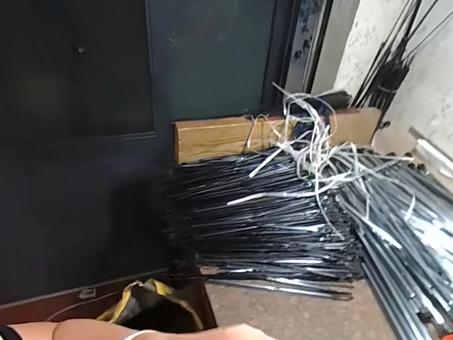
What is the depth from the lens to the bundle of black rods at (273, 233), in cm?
61.5
